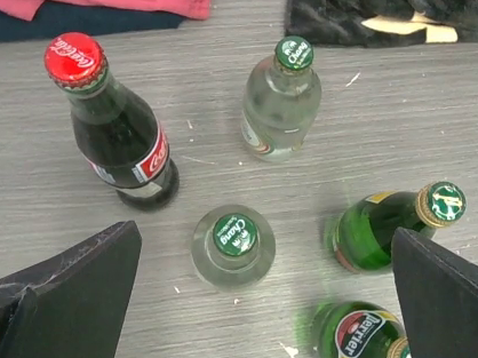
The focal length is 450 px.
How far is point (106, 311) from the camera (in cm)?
12.0
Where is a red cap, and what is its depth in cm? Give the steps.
Position in the image: (73, 55)
Edge pixels: (45, 60), (103, 60)
Apparent size = 103 - 45 = 58 px
Actual size ~ 2.7 cm
Depth = focal length * actual size / apparent size = 450 * 2.7 / 58 = 20.9 cm
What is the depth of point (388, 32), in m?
0.509
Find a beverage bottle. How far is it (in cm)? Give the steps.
Position in the image: (119, 135)
Edge pixels: (77, 143), (142, 99)
Apparent size = sqrt((142 - 77)**2 + (143 - 99)**2) = 78 px
Actual size ~ 4.9 cm
Depth = focal length * actual size / apparent size = 450 * 4.9 / 78 = 28.3 cm
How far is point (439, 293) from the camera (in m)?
0.109
